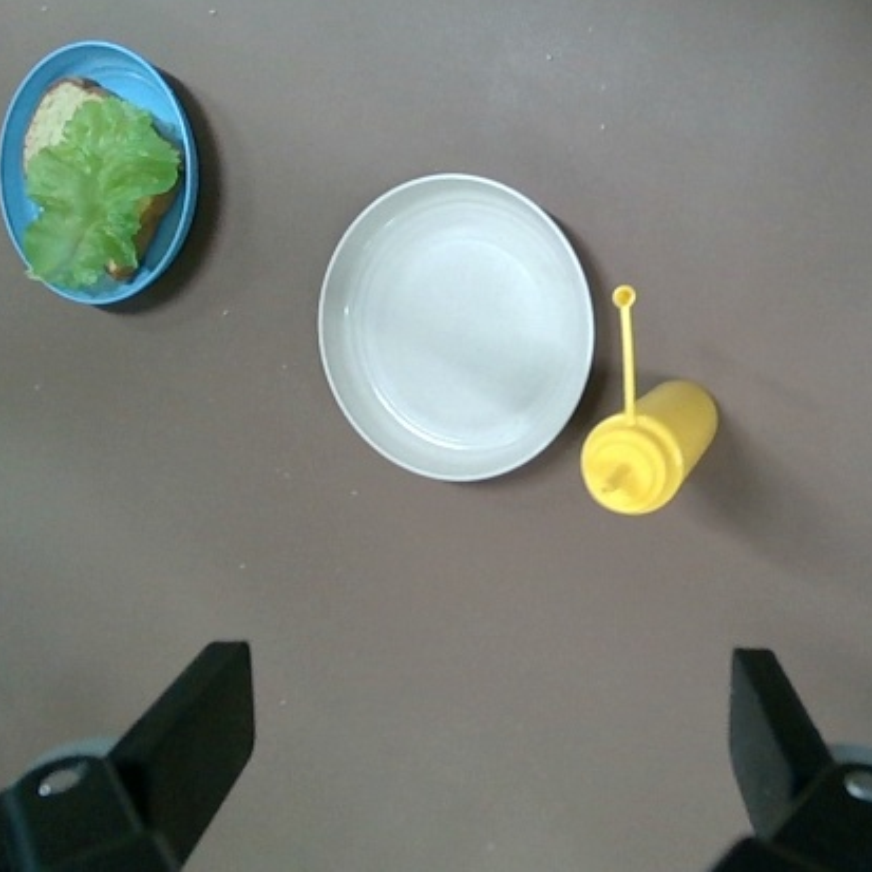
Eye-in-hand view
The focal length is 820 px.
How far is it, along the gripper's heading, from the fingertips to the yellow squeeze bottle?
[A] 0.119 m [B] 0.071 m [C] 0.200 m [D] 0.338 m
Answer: C
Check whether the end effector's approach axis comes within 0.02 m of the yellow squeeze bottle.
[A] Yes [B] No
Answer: B
